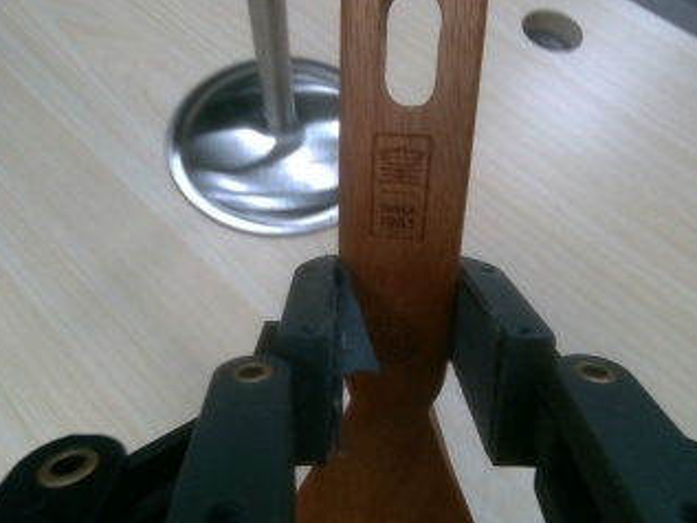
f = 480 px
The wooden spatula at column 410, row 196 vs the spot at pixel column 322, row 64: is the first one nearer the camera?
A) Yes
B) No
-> A
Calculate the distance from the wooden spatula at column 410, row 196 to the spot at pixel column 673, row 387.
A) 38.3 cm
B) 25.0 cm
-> B
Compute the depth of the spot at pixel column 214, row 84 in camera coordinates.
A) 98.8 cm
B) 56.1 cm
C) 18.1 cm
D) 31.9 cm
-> D
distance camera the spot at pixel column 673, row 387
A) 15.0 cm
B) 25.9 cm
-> B
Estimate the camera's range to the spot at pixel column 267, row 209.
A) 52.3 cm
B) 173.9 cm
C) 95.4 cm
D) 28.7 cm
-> D
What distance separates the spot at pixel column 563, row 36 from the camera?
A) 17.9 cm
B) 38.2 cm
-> B
